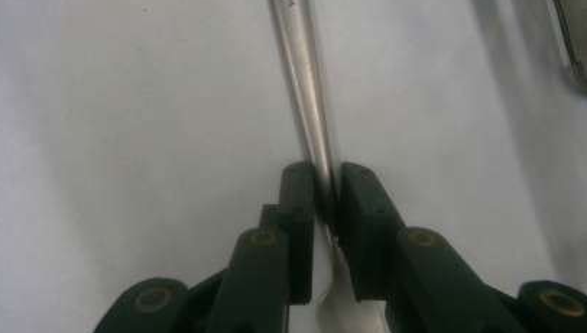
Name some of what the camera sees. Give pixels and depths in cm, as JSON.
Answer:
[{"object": "metal handle", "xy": [298, 58], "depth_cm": 9.5}]

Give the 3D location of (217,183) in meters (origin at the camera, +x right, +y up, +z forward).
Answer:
(-0.026, -0.006, 0.110)

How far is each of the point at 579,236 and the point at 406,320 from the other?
94mm

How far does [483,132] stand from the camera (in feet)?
0.352

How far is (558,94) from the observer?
0.106 metres

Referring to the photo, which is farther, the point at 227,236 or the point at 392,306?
the point at 227,236

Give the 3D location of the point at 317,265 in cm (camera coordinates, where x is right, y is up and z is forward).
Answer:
(0.7, -3.1, 9.6)

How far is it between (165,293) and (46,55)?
3.85 inches

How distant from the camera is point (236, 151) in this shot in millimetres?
109

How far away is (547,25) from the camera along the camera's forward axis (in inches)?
4.08

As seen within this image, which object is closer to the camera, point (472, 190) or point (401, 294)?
point (401, 294)

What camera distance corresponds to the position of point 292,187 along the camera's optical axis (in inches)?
3.26

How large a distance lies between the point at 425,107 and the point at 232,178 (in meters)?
0.071

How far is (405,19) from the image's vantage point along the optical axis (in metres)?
0.104

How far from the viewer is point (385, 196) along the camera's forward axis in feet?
0.258

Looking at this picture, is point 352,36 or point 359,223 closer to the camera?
point 359,223

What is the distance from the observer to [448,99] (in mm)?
106

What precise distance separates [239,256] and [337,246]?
0.137ft
